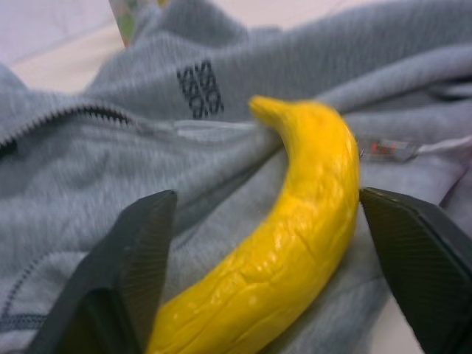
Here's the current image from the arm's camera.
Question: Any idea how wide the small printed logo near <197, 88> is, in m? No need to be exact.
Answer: 0.02 metres.

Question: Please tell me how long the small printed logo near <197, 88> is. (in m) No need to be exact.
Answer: 0.03 metres.

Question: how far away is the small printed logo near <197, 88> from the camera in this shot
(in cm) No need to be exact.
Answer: 17 centimetres.

